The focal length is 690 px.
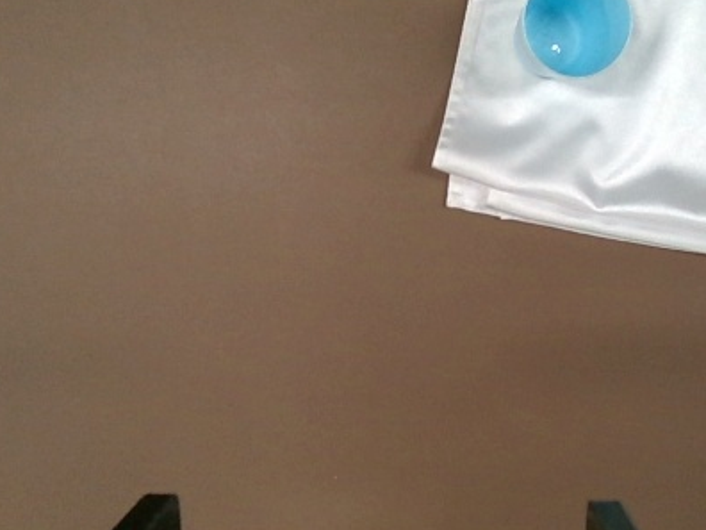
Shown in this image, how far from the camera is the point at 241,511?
628 mm

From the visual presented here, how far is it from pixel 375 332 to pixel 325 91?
20.4cm

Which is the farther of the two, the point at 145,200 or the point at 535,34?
the point at 145,200

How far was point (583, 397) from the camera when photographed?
0.57 m

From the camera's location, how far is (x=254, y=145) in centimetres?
58.5

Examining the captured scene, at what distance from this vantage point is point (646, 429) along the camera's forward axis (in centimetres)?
56.9

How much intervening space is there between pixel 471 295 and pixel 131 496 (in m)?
0.35

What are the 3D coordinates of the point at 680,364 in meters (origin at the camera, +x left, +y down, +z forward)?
(-0.277, 0.085, 0.558)

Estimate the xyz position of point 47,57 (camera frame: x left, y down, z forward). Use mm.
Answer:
(250, -170, 597)

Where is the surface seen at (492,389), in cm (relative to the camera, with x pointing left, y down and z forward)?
(-12.1, 10.7, 58.3)

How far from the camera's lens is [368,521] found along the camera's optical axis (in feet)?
2.01

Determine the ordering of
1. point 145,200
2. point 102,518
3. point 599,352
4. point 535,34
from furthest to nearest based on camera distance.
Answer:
point 102,518 > point 145,200 > point 599,352 > point 535,34

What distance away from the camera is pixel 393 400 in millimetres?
596

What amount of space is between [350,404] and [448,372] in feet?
0.29

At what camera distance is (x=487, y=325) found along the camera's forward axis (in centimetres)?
57.7

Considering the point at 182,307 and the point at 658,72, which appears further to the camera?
the point at 182,307

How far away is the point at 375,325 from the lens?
590mm

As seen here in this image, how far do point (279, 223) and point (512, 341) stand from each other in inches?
8.68

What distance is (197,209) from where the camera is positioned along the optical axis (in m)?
0.60

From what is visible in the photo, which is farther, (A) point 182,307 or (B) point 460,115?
(A) point 182,307

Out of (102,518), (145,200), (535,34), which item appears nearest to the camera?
(535,34)

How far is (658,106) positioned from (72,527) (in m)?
0.63

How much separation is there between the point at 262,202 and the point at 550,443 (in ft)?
1.05
